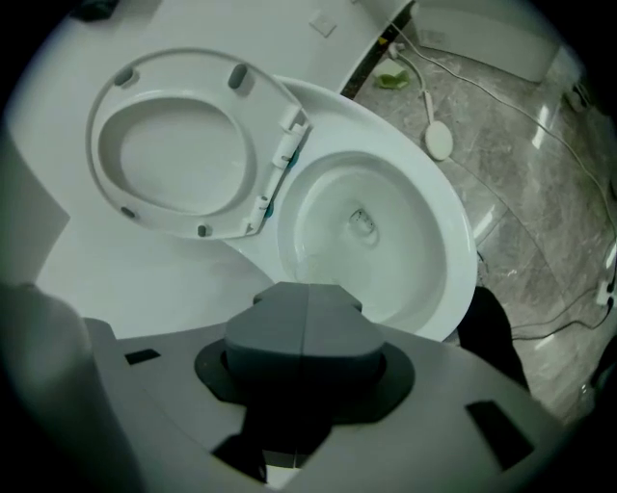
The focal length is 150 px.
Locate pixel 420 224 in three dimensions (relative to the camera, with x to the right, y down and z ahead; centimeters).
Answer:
(18.1, -3.2, 19.8)

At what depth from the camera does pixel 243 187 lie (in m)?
0.272

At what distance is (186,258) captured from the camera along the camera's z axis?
706 millimetres

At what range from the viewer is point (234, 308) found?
679mm

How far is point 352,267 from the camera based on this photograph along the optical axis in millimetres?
381

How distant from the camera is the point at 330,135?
213 mm

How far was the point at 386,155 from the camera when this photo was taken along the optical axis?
16.2cm

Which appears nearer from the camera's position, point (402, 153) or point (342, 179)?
point (402, 153)

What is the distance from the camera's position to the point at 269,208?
1.139ft

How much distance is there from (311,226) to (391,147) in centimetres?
27.7

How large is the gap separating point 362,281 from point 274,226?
0.862 ft

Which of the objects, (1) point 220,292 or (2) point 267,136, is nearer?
(2) point 267,136

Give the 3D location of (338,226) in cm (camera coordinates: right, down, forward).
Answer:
(9.4, -5.6, 44.3)

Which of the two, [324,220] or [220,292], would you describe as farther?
[220,292]

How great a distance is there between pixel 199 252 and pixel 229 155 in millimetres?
787

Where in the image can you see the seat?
[173,145]

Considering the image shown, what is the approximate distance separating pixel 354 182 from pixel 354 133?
125 millimetres

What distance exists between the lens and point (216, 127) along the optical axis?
19.0 cm
